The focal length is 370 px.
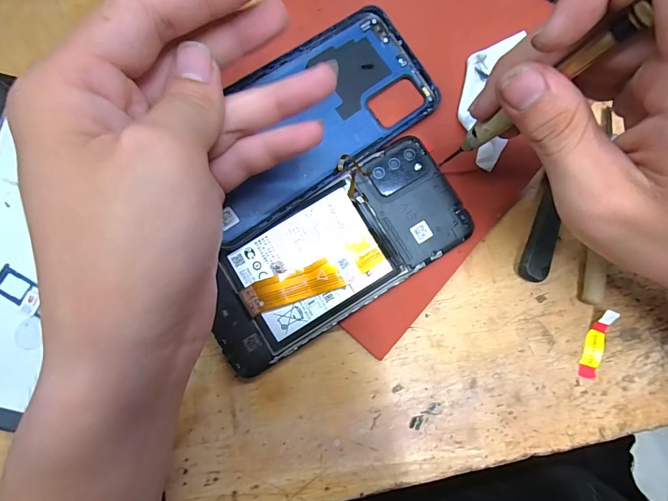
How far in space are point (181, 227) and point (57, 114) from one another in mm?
48

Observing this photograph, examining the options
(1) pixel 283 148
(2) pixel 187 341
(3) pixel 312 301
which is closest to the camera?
(2) pixel 187 341

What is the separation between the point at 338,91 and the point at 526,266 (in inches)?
6.03

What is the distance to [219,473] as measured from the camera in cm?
20.2

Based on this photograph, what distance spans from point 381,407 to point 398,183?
130mm

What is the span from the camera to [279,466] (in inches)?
8.05

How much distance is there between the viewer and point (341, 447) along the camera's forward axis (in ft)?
0.681

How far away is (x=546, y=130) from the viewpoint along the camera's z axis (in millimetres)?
142

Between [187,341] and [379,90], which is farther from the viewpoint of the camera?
[379,90]

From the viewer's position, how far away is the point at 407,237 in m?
0.210

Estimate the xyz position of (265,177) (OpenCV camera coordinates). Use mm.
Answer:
(-39, -42, 209)

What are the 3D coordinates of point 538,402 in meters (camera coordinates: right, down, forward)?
(0.121, 0.090, 0.217)

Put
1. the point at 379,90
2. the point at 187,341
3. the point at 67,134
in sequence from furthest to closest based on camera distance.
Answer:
the point at 379,90
the point at 187,341
the point at 67,134

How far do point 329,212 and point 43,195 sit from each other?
0.133 meters

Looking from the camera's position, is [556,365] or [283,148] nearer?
[283,148]

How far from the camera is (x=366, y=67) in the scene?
224 millimetres

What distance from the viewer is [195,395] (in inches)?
8.13

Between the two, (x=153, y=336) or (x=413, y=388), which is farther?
(x=413, y=388)

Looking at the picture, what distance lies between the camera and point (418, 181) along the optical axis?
0.703 feet

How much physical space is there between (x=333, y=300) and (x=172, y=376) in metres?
0.094

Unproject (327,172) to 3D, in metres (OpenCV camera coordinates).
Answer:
(-0.004, -0.045, 0.212)

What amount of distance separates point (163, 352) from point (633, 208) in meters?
0.169

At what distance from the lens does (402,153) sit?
0.704ft
